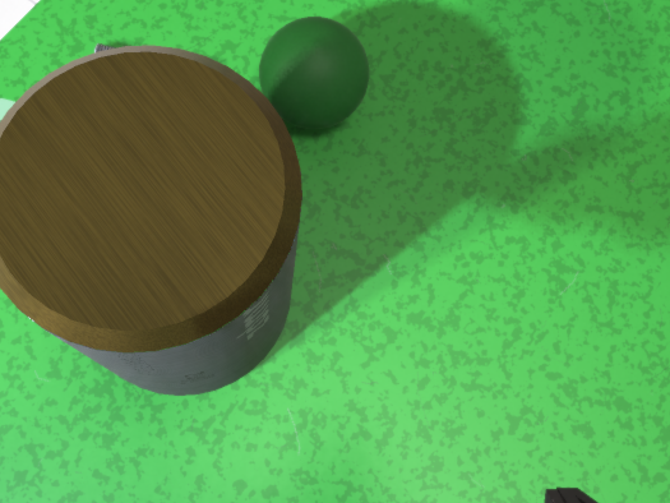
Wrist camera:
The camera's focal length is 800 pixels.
- Looking at this photo, is the ball at (314, 72) farther from the camera than the can at (146, 215)? True or false?
- True
- Looking at this photo, is the spot at (294, 433) farther from the camera than the spot at (95, 87)? True or false?
- True
- Looking at this photo, is the spot at (105, 377) farther from the camera than the spot at (181, 56)? True or false?
- True
- Looking at this photo, is the spot at (128, 299) farther from the camera than the spot at (467, 493)? True or false?
- False
